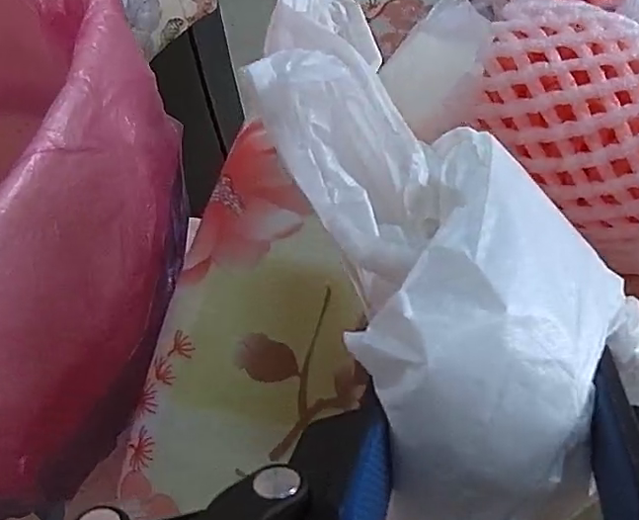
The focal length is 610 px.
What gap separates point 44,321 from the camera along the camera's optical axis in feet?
0.554

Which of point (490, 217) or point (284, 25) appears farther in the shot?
point (284, 25)

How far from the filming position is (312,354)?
0.194 metres

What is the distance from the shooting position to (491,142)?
0.129m

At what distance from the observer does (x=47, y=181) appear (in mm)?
153

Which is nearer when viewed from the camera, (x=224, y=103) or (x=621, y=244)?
(x=621, y=244)

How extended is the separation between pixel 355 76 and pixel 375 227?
0.034 metres

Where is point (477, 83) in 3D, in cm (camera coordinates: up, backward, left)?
(4.9, -16.1, -4.3)

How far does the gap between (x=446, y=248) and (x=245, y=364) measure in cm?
10.3

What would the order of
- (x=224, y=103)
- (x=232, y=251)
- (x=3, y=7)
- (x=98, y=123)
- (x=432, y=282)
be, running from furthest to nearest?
(x=224, y=103) > (x=3, y=7) > (x=232, y=251) > (x=98, y=123) > (x=432, y=282)

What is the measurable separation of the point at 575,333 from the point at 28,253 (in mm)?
137

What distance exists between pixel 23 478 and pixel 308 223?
139 mm

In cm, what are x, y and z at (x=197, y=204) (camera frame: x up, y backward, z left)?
(6.9, -78.1, 16.1)

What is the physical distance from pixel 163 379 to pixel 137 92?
9.8cm

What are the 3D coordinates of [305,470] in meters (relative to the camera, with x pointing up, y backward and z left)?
(-0.031, -0.088, 0.003)

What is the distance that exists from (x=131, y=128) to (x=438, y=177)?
0.403 ft

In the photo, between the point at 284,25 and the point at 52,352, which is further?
the point at 52,352

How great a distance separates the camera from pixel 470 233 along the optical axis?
0.113 metres

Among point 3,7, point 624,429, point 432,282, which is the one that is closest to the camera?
point 624,429

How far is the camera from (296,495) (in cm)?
8.0

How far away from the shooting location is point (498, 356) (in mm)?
100

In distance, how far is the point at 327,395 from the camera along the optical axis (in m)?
0.186

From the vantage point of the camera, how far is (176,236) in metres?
0.255
